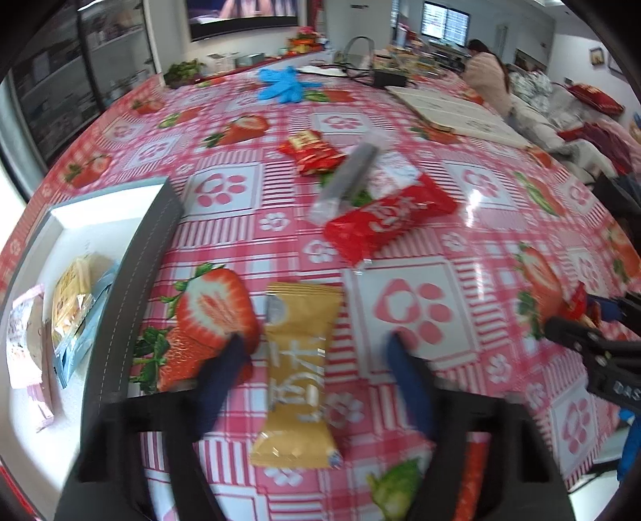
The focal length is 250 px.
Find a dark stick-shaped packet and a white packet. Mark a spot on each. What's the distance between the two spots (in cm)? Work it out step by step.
Dark stick-shaped packet: pixel (347, 180), depth ≈ 16.0 cm
White packet: pixel (391, 170), depth ≈ 17.0 cm
Gap in the image plane ≈ 3.9 cm
Depth gap = 17.0 - 16.0 = 1.0 cm
Total distance = √(gap in the image plane² + depth gap²) = √(3.9² + 1.0²) = 4.0 cm
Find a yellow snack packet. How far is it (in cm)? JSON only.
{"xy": [299, 373], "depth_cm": 9.9}
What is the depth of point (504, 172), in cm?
21.9
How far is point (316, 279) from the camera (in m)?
0.14
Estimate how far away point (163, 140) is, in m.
0.26
